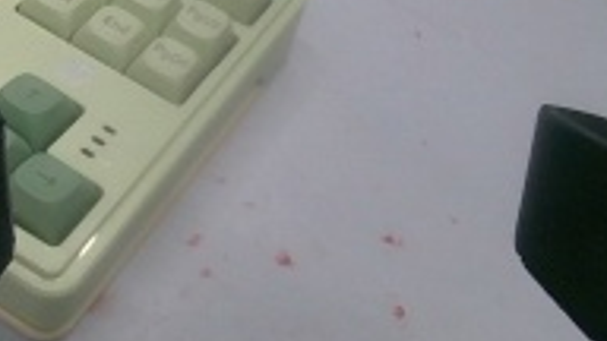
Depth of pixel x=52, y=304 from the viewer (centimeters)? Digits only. 14.9
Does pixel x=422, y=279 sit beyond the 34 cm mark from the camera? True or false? false
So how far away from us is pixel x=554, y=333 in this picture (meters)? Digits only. 0.231
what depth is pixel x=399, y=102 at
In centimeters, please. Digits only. 27.9
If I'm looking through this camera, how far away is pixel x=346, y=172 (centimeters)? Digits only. 24.0
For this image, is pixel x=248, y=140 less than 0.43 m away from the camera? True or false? true
